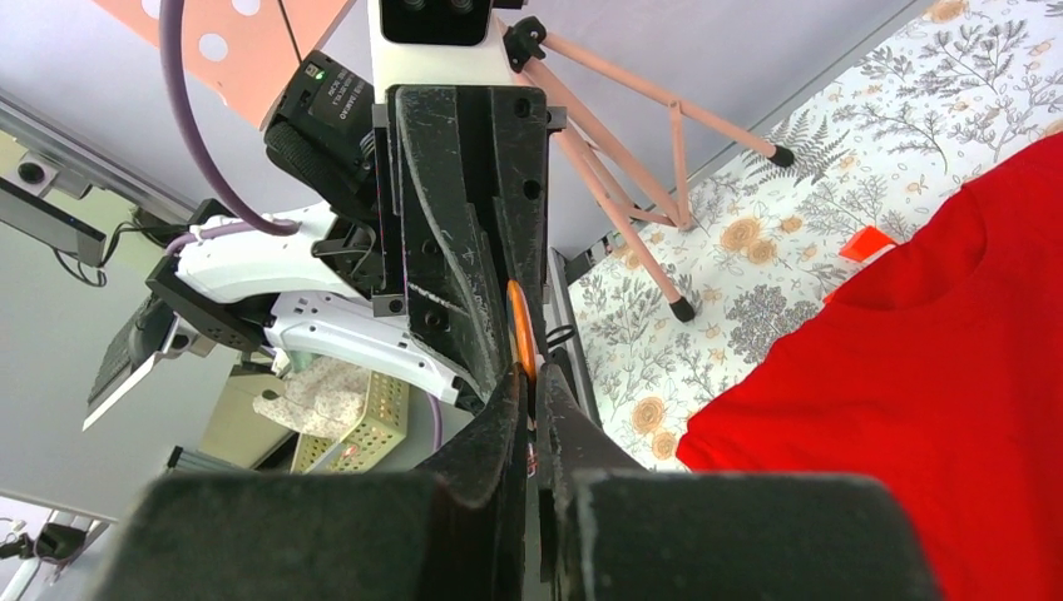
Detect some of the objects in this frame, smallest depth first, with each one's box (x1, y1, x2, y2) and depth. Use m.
red cloth: [677, 135, 1063, 601], 0.369 m
yellow plastic basket: [291, 372, 410, 473], 0.839 m
beige cloth: [253, 357, 371, 439], 0.913 m

